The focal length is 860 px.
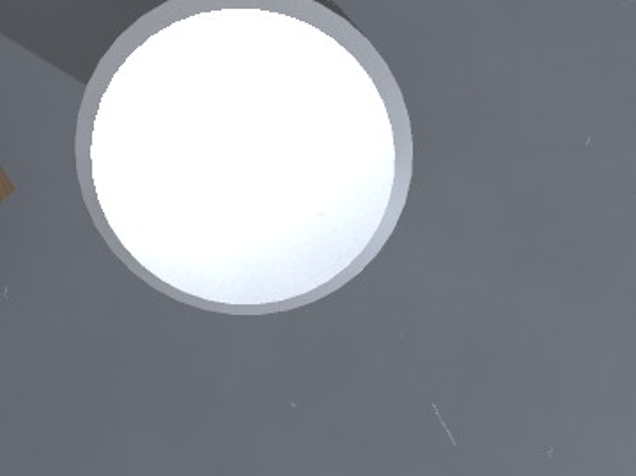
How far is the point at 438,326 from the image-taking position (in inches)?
12.24

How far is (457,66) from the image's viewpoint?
0.282 m

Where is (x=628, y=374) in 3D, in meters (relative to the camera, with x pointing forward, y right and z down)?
(0.319, 0.114, 0.050)

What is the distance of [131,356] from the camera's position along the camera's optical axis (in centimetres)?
31.1

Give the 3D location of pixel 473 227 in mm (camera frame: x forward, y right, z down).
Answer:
(299, 54, -4)

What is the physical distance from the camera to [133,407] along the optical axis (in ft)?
1.042

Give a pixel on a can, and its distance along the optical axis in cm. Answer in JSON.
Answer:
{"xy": [245, 145], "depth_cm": 16.4}

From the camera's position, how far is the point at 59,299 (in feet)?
0.995

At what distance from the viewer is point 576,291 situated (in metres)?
0.308

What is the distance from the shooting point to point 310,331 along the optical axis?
0.310 m

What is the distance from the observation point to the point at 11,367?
31.1 cm
